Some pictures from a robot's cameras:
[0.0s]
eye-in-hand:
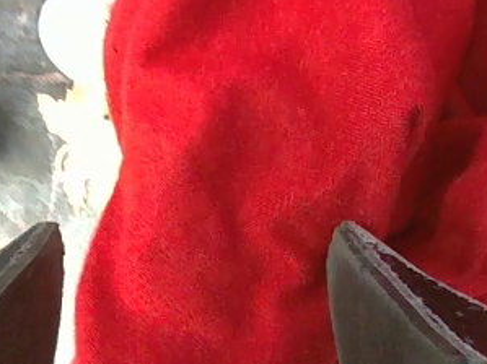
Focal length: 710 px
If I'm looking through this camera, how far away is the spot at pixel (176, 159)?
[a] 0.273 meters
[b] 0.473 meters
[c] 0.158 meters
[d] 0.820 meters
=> c
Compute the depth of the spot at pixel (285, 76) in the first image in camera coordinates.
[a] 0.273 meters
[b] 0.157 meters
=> b
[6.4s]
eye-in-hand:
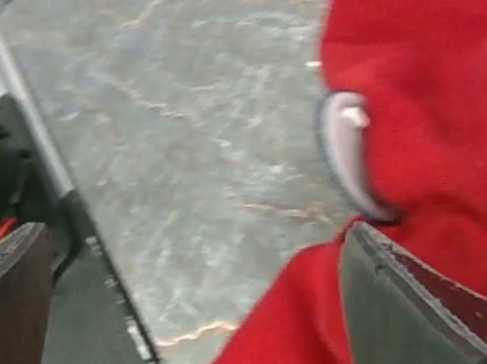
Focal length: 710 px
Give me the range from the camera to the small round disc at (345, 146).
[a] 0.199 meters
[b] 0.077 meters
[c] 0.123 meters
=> a
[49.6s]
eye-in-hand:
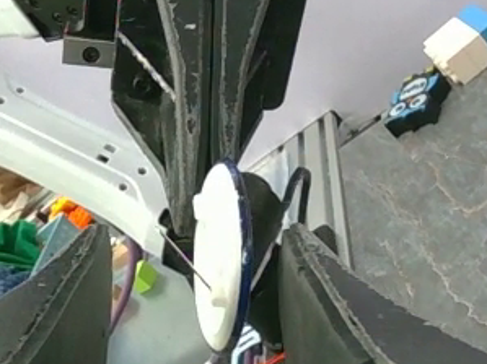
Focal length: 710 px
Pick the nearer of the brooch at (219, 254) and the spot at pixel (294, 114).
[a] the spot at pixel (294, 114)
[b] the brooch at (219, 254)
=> b
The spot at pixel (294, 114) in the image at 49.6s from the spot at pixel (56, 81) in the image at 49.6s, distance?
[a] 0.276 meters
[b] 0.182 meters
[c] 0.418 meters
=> a
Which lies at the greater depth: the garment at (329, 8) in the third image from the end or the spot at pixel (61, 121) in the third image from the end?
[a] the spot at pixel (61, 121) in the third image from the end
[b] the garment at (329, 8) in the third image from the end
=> a
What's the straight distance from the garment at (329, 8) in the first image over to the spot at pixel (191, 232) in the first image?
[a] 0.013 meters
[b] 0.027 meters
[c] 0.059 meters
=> c
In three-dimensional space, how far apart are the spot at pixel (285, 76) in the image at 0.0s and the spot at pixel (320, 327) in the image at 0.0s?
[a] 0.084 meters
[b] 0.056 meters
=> b
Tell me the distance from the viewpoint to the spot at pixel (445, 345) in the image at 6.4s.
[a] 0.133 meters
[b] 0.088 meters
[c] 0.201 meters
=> b
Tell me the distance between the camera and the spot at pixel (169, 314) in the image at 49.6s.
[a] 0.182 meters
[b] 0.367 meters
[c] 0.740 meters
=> c
